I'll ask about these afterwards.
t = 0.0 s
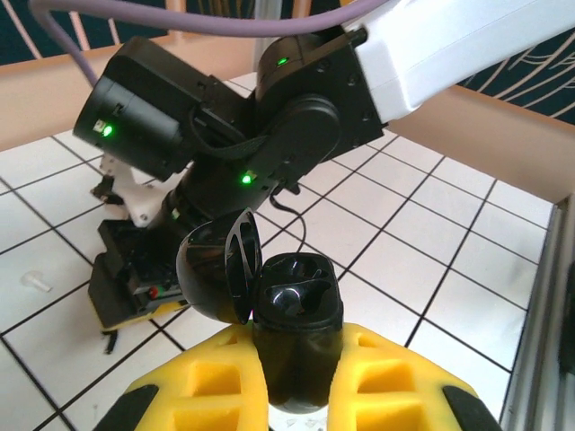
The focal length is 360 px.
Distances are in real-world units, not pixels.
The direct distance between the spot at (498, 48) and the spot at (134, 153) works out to 20.4 centimeters.
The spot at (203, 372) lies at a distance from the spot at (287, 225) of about 41.6 centimeters.
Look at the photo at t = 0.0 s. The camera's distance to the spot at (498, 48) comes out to 17.9 centimeters.
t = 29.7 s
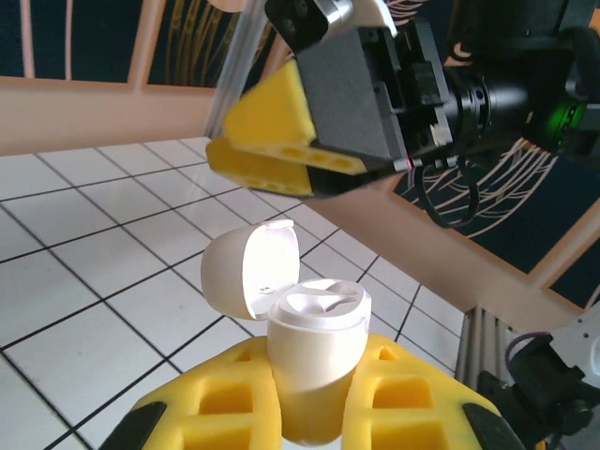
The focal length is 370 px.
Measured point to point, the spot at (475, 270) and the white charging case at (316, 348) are 77.9 centimeters apart.
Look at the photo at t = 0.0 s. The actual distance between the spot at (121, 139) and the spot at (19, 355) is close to 24.7 centimeters.
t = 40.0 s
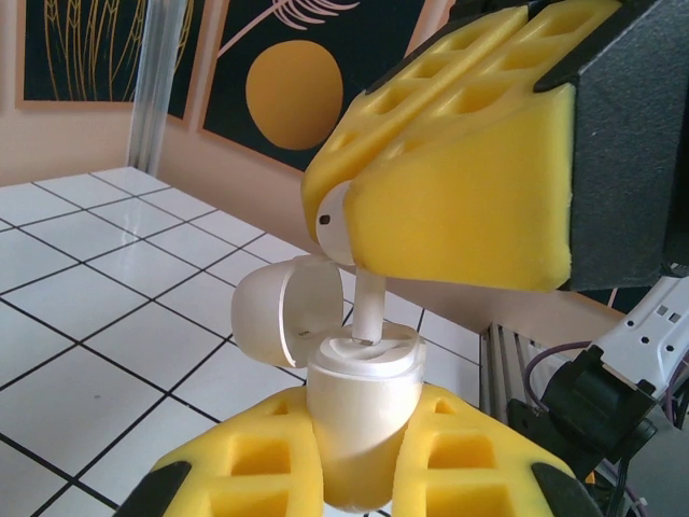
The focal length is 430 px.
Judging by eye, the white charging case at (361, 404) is 7.1 centimeters from the camera.
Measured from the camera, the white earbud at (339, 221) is 7.6 centimeters away.
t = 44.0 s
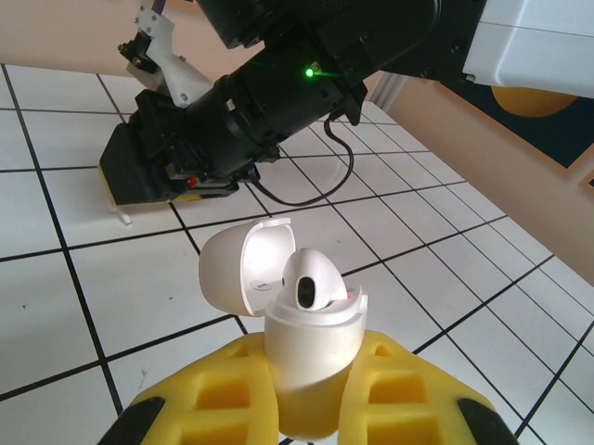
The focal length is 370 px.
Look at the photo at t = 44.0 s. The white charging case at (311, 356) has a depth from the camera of 7.1 centimeters.
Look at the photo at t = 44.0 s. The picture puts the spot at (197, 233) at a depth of 34.9 centimeters.
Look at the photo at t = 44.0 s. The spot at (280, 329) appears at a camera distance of 7.3 centimeters.
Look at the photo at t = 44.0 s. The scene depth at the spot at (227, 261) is 7.6 centimeters.
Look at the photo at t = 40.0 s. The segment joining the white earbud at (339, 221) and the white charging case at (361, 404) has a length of 3.2 centimeters.
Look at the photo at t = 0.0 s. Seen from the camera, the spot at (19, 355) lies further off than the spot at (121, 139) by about 11.3 centimeters.
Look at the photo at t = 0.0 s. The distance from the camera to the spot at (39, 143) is 54.7 centimeters.
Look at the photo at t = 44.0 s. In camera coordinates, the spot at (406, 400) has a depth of 7.1 centimeters.
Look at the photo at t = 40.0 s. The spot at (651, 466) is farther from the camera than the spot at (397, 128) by 46.1 centimeters.
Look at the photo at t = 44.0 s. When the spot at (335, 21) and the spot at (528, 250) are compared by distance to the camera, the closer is the spot at (335, 21).
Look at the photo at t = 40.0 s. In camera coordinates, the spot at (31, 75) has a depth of 57.0 centimeters.
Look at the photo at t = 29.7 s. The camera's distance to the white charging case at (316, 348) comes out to 7.1 centimeters.
